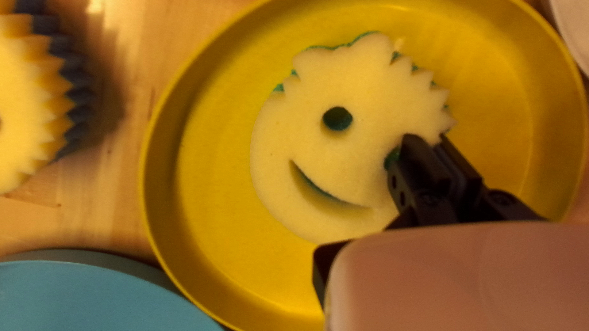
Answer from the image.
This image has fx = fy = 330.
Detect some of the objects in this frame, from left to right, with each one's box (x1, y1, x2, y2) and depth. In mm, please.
yellow scalloped sponge: [0, 14, 75, 193]; 141 mm
blue plate: [0, 249, 223, 331]; 234 mm
yellow plate: [140, 0, 587, 331]; 186 mm
smiley face sponge: [250, 33, 455, 244]; 155 mm

